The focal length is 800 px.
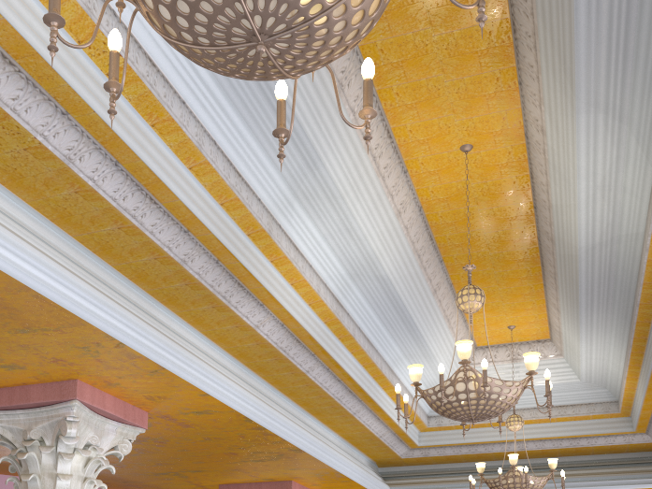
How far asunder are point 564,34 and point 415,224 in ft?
8.91

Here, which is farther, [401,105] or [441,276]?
[441,276]

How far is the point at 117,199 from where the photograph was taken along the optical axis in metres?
4.75

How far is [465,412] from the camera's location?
5508 mm

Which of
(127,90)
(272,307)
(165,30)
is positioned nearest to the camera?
(165,30)

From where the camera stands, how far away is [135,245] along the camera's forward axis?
5205 millimetres

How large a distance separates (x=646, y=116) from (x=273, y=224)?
7.82ft

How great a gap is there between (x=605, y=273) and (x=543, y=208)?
2.81 ft

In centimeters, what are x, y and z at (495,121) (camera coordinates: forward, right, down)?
(623, 117, -80)

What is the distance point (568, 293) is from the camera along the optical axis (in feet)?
26.5

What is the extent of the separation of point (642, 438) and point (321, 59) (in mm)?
9656

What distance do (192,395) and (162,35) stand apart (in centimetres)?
438

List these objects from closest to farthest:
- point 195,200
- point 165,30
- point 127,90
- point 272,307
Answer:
point 165,30 → point 127,90 → point 195,200 → point 272,307

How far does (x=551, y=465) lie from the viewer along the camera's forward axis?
900 centimetres

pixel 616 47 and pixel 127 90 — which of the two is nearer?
pixel 127 90

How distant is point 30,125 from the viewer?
410 cm

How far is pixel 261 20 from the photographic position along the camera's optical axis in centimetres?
213

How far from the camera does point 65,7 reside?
3.88 meters

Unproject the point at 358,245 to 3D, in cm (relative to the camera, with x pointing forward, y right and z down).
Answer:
(677, 26, 2)

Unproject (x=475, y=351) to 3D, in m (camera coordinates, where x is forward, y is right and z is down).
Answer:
(10.53, 1.93, 1.34)

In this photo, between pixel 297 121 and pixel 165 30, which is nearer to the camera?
pixel 165 30

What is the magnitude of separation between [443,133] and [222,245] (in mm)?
1903

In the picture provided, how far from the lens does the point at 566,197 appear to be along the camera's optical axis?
21.0ft
